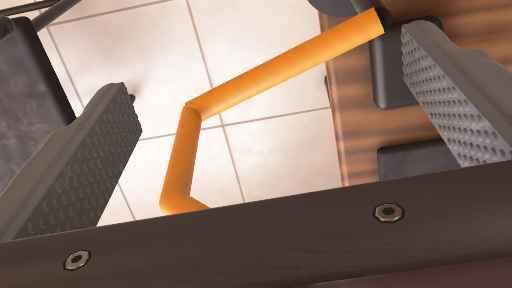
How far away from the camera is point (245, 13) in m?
1.368

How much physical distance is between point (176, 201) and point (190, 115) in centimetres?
14.2

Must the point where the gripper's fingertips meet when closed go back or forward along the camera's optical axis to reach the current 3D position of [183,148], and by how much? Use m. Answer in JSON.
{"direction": "forward", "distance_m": 0.196}

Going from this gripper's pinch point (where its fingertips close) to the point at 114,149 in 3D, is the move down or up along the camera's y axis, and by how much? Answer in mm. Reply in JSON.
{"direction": "down", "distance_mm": 27}

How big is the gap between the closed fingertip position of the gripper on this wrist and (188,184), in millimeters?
179

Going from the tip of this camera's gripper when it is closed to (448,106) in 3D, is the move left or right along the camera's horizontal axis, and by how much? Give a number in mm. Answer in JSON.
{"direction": "right", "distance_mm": 52}

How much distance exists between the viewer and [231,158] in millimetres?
1645

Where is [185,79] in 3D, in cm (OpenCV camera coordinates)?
(-23.1, -21.1, 148.7)

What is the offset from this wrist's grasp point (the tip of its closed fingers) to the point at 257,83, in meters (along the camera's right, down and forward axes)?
(-0.001, -0.032, 0.246)

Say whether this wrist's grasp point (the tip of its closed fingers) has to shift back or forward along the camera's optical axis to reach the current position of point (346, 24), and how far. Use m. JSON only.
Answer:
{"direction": "forward", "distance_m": 0.222}

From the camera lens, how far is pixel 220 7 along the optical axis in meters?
1.360

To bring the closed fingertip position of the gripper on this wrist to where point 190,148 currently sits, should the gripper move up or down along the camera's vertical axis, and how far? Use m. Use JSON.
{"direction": "down", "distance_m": 0.029}

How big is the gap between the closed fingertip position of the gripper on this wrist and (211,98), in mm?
264

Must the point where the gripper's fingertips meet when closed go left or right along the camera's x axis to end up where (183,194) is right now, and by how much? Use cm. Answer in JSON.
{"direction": "left", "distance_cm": 5.4}

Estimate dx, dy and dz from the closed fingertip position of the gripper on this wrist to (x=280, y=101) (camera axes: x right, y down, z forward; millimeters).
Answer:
(79, -117, 1335)

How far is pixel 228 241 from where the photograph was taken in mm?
71

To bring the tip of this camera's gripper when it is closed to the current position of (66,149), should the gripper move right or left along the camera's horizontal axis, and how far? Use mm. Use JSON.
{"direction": "left", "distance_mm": 61}

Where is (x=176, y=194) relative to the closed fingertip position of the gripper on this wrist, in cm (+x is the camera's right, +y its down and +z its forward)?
(-5.8, 6.1, 13.3)
